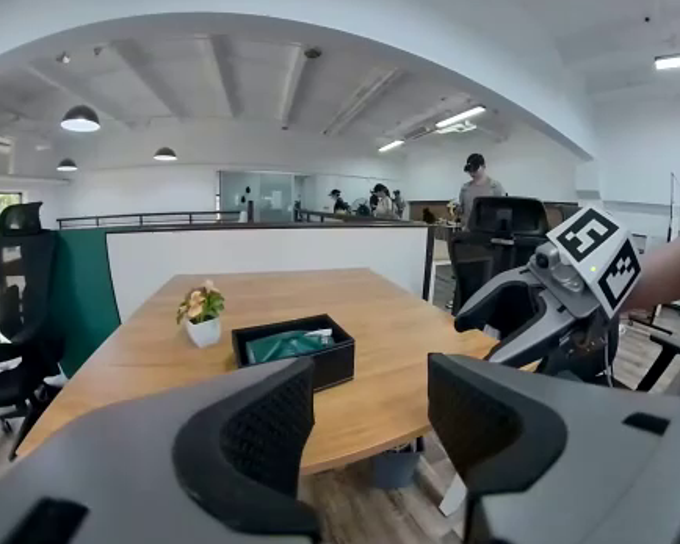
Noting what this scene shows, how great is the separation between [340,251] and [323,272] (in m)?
0.16

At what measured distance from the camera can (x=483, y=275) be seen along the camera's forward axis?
967mm

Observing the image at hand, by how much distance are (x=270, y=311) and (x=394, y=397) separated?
495 mm

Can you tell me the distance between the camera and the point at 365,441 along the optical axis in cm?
32.2

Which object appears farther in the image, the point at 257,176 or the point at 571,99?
the point at 257,176

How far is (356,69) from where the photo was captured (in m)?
3.12

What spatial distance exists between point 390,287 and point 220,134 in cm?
611.1

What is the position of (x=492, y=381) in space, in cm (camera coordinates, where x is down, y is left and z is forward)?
(3.8, -4.9, 6.6)

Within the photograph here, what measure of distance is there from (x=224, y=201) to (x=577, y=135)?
7.15 metres

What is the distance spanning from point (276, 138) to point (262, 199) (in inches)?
63.25

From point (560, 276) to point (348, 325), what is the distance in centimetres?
56.1

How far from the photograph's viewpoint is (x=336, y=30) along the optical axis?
98.1cm

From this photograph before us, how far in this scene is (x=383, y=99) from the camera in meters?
3.94

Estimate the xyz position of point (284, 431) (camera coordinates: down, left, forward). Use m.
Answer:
(0.068, 0.025, 0.093)

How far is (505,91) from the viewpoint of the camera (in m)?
1.41

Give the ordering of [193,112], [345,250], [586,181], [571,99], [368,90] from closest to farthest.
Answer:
[345,250]
[571,99]
[586,181]
[368,90]
[193,112]

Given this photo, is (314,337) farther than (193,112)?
No

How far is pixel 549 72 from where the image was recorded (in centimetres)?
151.0

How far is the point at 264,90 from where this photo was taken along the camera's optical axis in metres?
4.15

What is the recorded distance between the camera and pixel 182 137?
15.482 ft

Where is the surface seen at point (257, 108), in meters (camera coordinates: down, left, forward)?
(-3.861, 2.109, 4.824)

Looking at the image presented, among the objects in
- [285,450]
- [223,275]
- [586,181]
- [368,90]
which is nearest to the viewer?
[285,450]

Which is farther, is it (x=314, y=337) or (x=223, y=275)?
(x=223, y=275)
